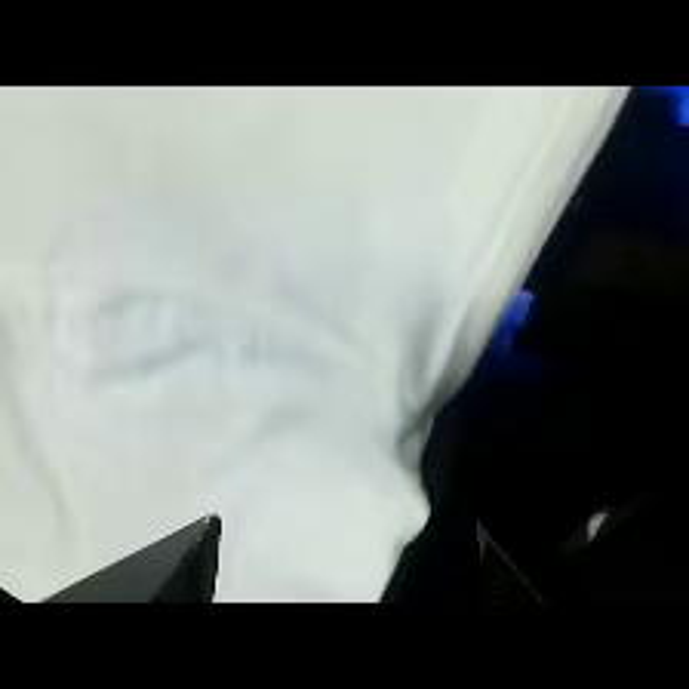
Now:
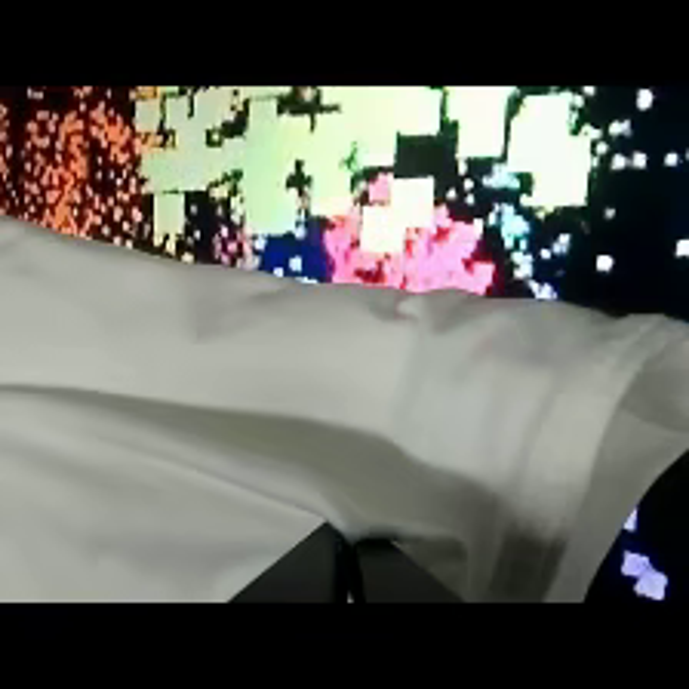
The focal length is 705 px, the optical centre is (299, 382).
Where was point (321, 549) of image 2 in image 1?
on the gripper
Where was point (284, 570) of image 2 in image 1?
on the gripper
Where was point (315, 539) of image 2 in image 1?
on the gripper
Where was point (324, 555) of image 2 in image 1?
on the gripper
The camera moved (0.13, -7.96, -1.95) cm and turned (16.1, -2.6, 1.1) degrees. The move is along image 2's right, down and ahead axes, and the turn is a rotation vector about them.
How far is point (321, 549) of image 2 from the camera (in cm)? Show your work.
Same point in image 1: it moves with the camera, so can't triangulate
Depth: about 14.0 cm
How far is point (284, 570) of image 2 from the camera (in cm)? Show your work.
Same point in image 1: it moves with the camera, so can't triangulate
Depth: about 12.6 cm
